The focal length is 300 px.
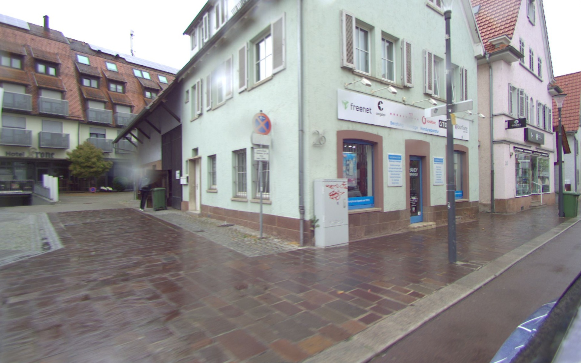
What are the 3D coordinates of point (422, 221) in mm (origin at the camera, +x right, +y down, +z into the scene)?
(4297, 1324, 9483)

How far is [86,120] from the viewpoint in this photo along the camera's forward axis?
29476 mm

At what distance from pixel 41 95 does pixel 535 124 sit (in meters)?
37.2

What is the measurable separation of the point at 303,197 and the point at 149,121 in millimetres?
16517

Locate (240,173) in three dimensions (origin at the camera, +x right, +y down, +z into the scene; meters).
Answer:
(-1.52, -0.13, 9.83)

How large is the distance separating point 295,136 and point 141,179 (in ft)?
33.9

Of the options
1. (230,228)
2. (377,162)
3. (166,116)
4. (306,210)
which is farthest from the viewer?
(166,116)

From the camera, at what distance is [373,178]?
8.30 m

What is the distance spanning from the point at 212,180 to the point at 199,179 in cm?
96

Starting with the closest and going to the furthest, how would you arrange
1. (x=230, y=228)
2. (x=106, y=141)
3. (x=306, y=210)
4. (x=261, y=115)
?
(x=306, y=210) → (x=261, y=115) → (x=230, y=228) → (x=106, y=141)

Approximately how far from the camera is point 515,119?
14.0m

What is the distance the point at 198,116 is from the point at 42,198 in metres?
18.6

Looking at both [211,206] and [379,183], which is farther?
[211,206]

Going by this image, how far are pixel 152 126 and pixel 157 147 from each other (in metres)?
1.89

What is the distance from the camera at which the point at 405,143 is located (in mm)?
8850

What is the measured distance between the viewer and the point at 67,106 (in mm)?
28077

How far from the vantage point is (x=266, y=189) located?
331 inches

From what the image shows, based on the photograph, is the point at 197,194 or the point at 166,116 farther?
the point at 166,116

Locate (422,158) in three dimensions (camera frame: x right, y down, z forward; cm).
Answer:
(440, -61, 969)

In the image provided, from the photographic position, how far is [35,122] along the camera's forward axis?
2605 centimetres

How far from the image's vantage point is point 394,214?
27.8 ft

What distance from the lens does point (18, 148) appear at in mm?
25220

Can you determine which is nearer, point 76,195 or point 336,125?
point 336,125
